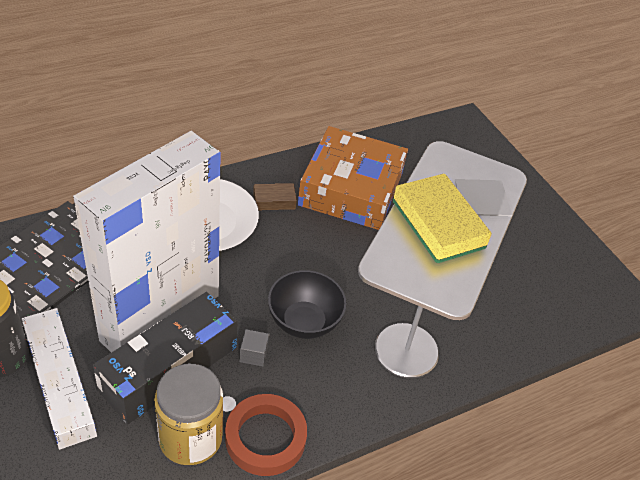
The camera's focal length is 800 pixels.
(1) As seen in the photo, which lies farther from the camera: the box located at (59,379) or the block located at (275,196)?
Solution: The block.
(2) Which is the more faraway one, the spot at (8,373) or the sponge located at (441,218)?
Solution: The spot at (8,373).
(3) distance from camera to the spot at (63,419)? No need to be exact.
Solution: 1033 mm.
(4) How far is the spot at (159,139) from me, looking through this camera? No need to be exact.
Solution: 2749 mm.
